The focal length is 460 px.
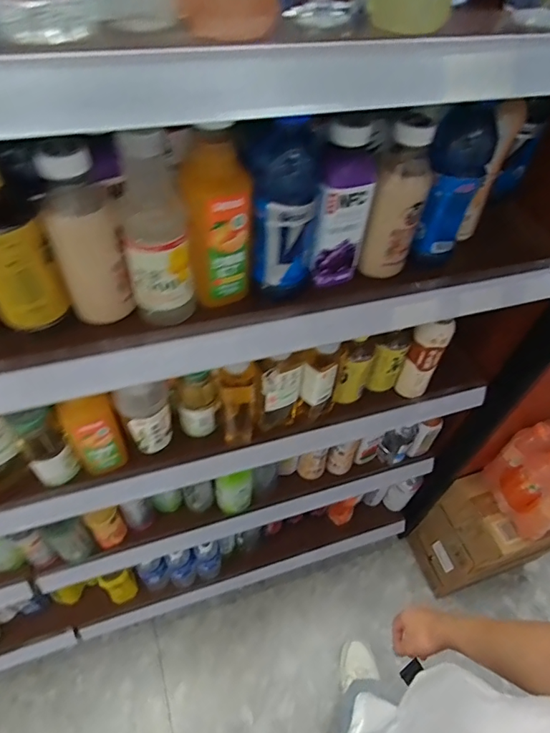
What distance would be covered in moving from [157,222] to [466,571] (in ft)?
3.792

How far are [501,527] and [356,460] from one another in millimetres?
363

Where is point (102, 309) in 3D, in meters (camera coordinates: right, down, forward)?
(-0.185, -0.061, 0.495)

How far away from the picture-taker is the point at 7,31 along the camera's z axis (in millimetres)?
290

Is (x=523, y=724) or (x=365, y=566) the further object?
(x=365, y=566)

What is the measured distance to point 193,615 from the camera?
127.4 centimetres

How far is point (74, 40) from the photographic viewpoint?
30.3cm

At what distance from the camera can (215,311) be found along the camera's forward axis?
536mm

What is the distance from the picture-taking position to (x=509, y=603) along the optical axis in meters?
1.406

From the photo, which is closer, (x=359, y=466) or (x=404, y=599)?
(x=359, y=466)

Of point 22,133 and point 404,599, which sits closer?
point 22,133

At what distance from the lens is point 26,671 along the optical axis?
119.6 centimetres

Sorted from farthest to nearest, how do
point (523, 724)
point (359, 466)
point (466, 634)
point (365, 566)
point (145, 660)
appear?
point (365, 566) > point (145, 660) > point (359, 466) > point (466, 634) > point (523, 724)

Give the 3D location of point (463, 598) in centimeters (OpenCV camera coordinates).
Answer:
(60.3, 74.0, 147.4)

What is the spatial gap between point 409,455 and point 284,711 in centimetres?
75.0

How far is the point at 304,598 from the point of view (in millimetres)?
1321

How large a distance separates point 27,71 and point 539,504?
1112mm

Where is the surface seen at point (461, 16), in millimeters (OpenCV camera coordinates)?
(174, -326, 430)

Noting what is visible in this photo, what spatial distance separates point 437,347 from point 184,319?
424mm

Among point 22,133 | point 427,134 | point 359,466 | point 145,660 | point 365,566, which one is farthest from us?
point 365,566

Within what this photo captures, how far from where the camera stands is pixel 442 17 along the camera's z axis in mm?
344

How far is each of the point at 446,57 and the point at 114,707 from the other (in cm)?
148.7

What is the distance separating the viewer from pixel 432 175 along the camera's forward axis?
1.645 feet
